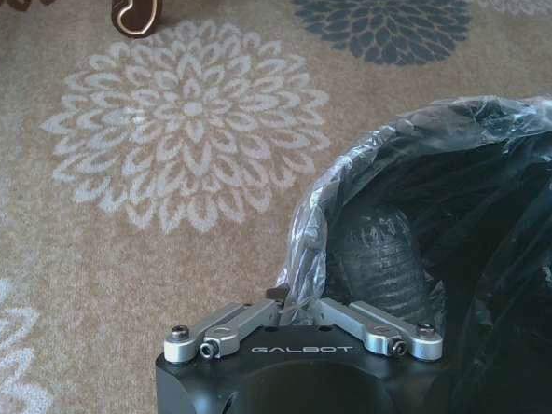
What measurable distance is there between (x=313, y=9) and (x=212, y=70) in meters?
0.27

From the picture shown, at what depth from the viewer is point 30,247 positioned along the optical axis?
0.47 metres

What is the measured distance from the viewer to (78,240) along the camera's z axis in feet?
1.57

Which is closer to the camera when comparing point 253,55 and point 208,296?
point 208,296

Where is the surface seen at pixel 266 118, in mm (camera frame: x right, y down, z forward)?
(-16, -143, 600)

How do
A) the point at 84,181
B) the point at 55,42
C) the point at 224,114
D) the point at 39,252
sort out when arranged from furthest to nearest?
the point at 55,42, the point at 224,114, the point at 84,181, the point at 39,252

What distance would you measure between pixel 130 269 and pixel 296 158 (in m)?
0.29

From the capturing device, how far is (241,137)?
1.899 feet

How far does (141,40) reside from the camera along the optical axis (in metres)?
0.67

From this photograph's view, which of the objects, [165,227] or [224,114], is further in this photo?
[224,114]

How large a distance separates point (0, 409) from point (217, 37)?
0.64 m

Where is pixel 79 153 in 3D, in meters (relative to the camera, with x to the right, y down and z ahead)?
(-0.293, -0.080, 0.543)

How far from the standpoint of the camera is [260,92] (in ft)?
2.06

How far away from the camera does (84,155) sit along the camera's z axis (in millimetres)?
542

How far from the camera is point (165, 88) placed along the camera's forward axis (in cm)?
61.6

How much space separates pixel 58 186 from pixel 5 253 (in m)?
0.11

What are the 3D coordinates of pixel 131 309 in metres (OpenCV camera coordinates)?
(-0.177, 0.125, 0.442)

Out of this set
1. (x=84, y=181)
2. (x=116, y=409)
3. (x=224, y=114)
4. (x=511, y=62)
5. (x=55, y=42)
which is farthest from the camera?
(x=511, y=62)

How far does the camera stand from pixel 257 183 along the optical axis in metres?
0.54

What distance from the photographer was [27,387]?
394mm

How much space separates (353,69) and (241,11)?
0.844ft

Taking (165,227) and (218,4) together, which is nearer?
(165,227)

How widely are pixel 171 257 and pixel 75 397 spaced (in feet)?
0.60
